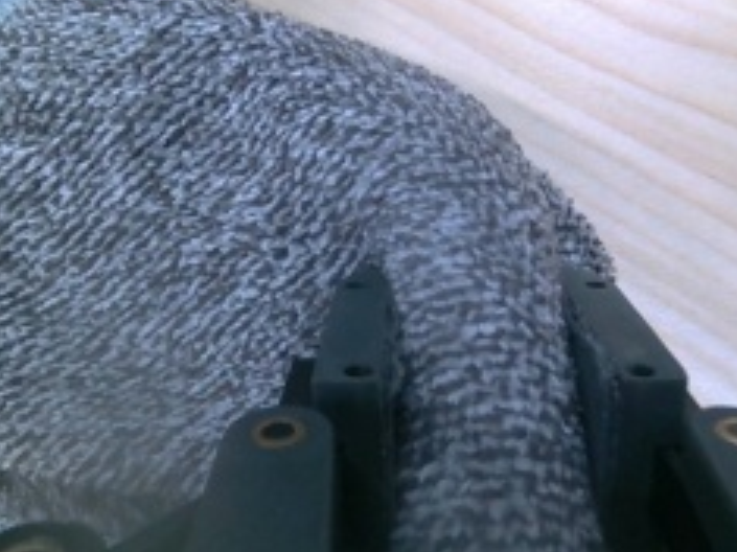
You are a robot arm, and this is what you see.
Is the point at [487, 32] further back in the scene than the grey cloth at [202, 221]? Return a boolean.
true
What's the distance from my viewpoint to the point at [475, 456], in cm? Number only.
7.1
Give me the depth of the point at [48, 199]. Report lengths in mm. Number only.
98
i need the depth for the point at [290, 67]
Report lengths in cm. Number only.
9.8
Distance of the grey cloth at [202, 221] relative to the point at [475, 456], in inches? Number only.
1.9
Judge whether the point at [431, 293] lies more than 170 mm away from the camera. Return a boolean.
false
